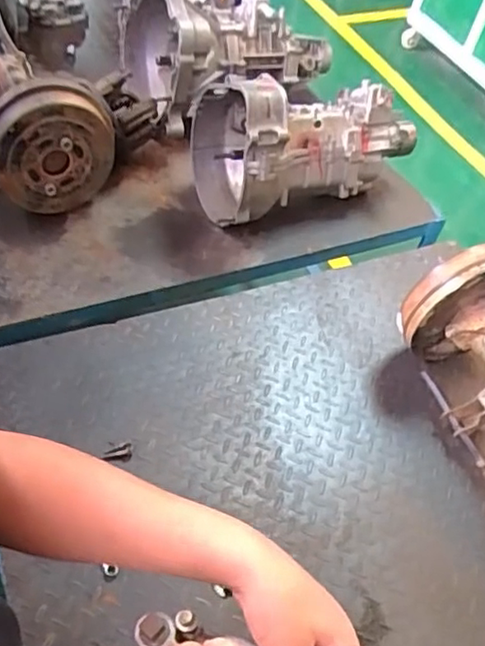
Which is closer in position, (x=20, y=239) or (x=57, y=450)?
(x=57, y=450)

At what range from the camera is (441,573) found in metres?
0.895

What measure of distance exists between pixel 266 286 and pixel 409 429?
387 millimetres

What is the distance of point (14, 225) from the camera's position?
4.079 feet

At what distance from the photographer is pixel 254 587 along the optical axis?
0.415m

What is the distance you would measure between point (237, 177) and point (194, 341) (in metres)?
0.461

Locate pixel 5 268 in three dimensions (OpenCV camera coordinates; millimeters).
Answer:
(-464, -106, 1156)

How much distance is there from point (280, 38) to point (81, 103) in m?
0.597

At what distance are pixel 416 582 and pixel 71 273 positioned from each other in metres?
0.809

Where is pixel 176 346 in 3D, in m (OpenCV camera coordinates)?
(-0.122, 0.045, 1.105)

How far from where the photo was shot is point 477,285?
3.370 feet

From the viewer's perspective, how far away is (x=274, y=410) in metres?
1.059

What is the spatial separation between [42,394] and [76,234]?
397 mm

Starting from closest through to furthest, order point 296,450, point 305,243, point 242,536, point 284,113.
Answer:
point 242,536 < point 296,450 < point 284,113 < point 305,243

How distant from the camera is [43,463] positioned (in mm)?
437

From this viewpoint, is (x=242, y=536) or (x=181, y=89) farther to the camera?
(x=181, y=89)

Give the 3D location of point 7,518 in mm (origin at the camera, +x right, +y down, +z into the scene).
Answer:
(-174, 146, 423)

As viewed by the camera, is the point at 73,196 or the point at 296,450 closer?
the point at 296,450

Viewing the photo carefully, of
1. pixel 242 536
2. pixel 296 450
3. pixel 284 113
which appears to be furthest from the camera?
pixel 284 113

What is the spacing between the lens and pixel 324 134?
1295 millimetres

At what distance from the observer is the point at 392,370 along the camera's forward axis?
1148 millimetres

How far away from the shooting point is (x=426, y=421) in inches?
42.78

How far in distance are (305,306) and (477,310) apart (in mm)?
307
